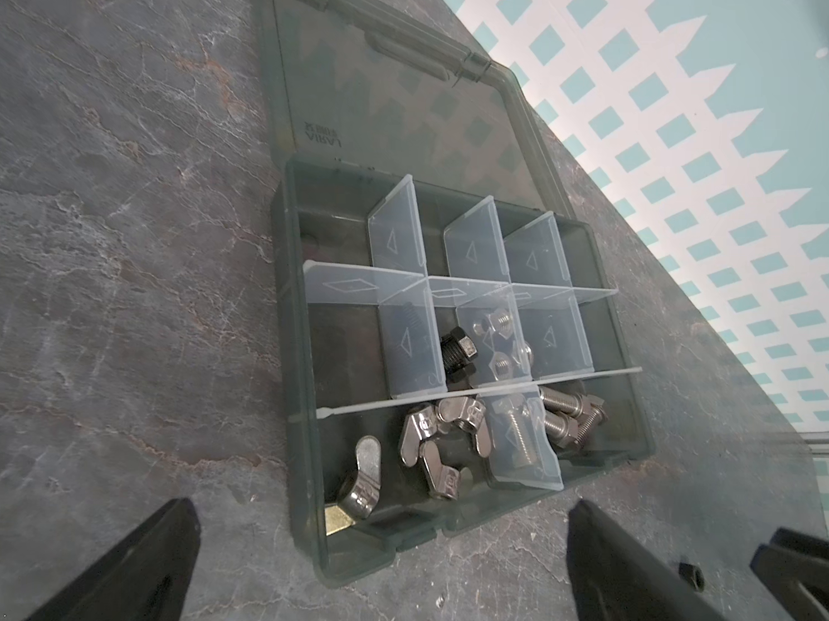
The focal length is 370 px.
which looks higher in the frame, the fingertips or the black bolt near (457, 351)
The black bolt near (457, 351)
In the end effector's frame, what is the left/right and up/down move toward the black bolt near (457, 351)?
Right 2 in, down 2 in
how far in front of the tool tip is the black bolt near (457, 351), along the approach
6 in
